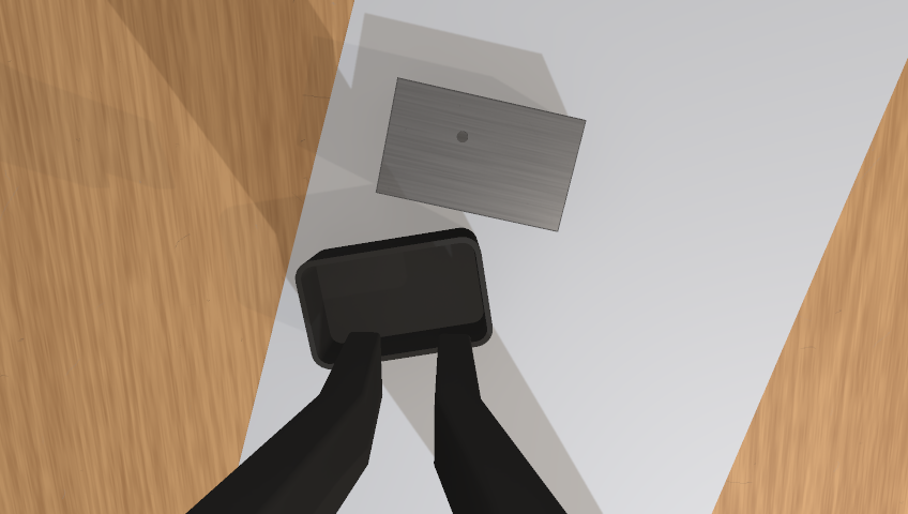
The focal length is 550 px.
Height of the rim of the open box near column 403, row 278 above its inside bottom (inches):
1.0 inches
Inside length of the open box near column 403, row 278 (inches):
2.7 inches
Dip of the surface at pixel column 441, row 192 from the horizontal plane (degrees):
0 degrees
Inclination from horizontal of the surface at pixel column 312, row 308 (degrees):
89 degrees
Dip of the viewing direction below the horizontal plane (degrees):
79 degrees
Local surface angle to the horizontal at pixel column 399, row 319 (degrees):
0 degrees
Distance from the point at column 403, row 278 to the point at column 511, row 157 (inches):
2.9 inches
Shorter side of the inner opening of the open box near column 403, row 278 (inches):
1.6 inches
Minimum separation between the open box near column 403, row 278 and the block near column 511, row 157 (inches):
0.4 inches
